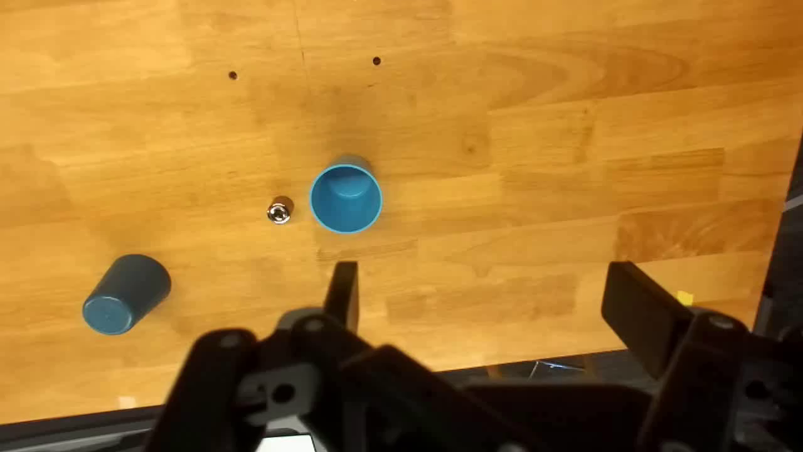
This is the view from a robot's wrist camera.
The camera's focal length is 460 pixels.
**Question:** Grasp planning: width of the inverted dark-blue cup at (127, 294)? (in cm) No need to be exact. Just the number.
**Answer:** 7

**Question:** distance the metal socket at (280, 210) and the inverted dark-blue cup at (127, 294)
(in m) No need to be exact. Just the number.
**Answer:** 0.20

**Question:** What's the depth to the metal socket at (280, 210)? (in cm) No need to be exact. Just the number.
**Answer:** 55

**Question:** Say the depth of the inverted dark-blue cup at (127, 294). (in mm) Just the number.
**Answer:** 531

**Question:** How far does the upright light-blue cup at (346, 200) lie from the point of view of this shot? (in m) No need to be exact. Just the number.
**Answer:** 0.55

